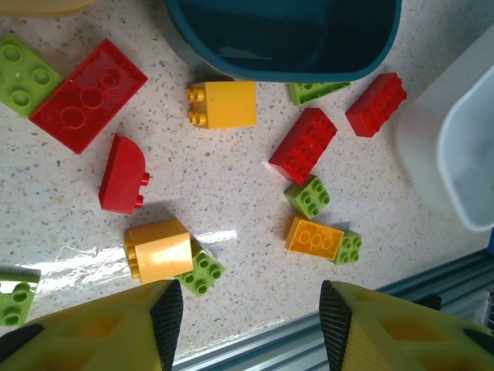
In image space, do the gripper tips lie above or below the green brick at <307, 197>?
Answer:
The gripper tips appear below the green brick at <307, 197> in the camera image.
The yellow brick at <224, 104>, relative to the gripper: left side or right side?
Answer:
Easy: left.
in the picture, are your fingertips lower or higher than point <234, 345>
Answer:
The fingertips are higher in the picture.
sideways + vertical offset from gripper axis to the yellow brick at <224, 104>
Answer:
It's 2.0 cm to the left and 2.8 cm up.
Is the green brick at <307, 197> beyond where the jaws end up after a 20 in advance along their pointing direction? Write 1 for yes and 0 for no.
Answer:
0
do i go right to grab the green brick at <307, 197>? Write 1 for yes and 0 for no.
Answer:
1
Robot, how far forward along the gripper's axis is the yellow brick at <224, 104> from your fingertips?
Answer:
Approx. 14.2 cm.
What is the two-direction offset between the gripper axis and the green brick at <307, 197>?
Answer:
Aligning the claw with the green brick at <307, 197> in the tool frame takes 5.0 cm to the right and 6.1 cm down.
